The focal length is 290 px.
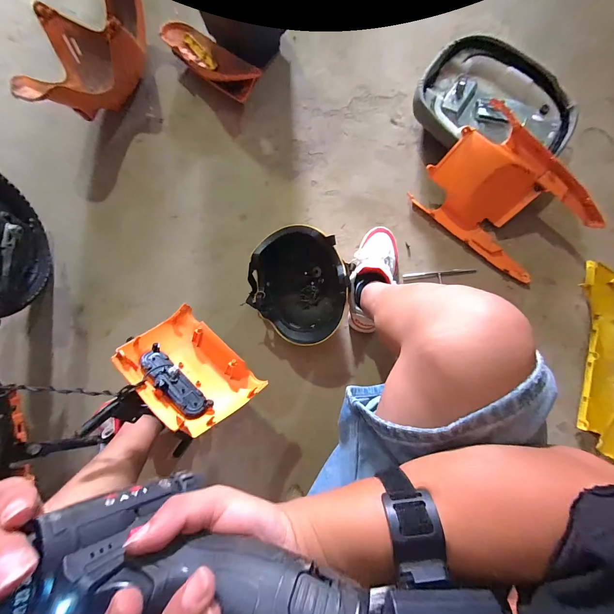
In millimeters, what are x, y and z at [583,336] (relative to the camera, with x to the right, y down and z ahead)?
(667, 71, 700)

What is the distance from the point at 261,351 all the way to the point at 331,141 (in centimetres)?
61.8

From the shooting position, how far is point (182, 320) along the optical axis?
62.0 centimetres

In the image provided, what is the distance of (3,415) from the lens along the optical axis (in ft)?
1.889

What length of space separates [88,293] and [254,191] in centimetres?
55.1

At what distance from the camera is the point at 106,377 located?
78.5cm

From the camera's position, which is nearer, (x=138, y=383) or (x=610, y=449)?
(x=138, y=383)

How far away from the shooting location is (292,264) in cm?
69.6

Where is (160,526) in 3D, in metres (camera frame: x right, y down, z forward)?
(-0.092, 0.137, 0.182)

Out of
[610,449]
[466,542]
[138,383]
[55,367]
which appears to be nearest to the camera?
[466,542]

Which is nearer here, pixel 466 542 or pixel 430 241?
pixel 466 542

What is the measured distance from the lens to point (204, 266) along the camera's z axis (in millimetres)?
799

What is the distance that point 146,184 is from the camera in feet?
2.782

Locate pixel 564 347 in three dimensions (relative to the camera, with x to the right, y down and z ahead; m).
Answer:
(0.633, 0.100, 0.713)

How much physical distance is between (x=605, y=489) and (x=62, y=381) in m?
1.049

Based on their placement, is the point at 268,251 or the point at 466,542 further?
the point at 268,251

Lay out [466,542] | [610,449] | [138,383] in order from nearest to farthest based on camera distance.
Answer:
[466,542], [138,383], [610,449]

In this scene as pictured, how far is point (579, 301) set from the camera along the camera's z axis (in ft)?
2.348

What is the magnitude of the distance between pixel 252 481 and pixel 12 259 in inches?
29.55

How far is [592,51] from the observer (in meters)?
0.841

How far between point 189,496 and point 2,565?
9.3cm

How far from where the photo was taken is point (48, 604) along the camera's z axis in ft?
0.511

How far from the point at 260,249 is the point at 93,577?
57.0 centimetres
